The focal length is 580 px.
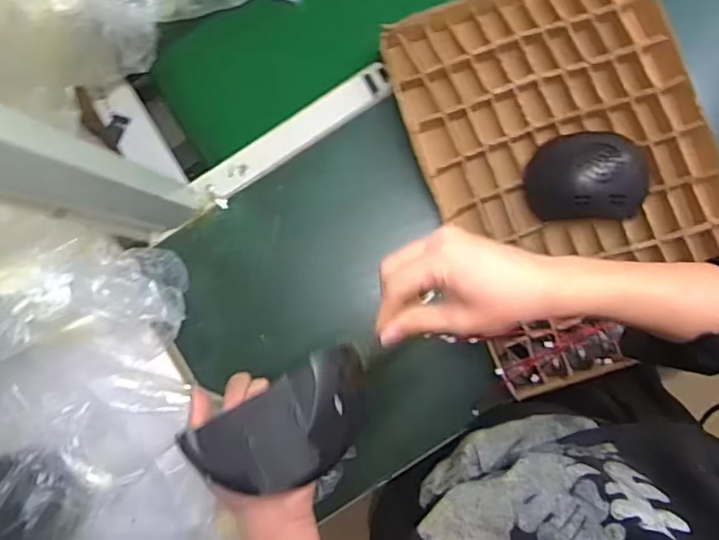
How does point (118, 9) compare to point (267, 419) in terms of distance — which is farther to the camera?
point (118, 9)

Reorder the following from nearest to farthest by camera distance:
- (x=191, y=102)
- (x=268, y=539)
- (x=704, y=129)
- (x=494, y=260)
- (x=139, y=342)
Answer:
1. (x=494, y=260)
2. (x=268, y=539)
3. (x=704, y=129)
4. (x=139, y=342)
5. (x=191, y=102)

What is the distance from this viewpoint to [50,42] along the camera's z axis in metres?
0.71

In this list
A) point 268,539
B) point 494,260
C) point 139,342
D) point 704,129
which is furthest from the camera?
point 139,342

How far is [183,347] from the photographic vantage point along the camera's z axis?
0.74 metres

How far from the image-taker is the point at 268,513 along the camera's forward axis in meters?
0.43

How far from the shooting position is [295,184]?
73.9 cm

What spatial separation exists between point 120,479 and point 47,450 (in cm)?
8.6

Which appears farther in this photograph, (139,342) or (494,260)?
(139,342)

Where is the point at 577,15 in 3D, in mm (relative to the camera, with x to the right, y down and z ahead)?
(254, -296, 654)

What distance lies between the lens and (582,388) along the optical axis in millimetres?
620

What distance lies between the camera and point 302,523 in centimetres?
43.6

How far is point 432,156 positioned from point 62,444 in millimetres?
535

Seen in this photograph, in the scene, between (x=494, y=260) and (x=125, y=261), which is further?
(x=125, y=261)

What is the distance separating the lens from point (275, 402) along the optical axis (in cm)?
39.2

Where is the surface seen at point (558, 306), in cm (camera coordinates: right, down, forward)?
(13.0, 2.3, 37.6)

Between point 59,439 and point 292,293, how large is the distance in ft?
0.99

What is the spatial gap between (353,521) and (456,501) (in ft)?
1.14

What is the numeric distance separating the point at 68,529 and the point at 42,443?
0.328 ft

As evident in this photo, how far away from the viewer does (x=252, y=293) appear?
752 millimetres

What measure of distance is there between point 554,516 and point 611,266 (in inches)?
6.44

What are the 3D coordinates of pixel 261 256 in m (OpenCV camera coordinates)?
(-0.123, -0.018, 0.750)

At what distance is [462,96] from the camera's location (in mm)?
673
